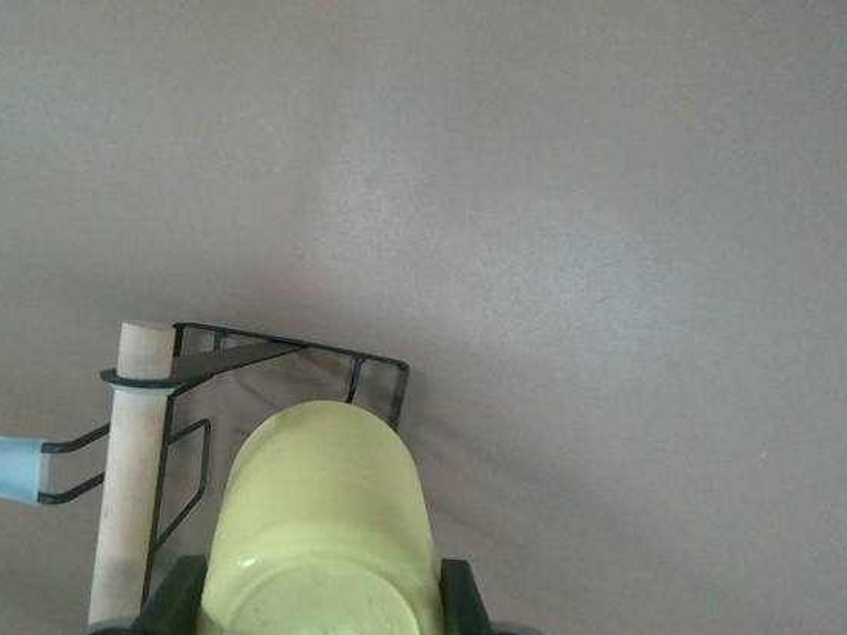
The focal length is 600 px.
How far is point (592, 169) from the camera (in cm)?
30.2
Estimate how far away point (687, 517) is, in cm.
31.2
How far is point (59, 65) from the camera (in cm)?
33.0
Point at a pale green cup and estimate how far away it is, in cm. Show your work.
Position in the image: (320, 621)
Edge pixels: (209, 569), (435, 569)
Apparent size = 435 - 209 = 226 px
True size: about 5.2 cm
Depth = focal length * true size / apparent size = 600 * 5.2 / 226 = 13.8 cm
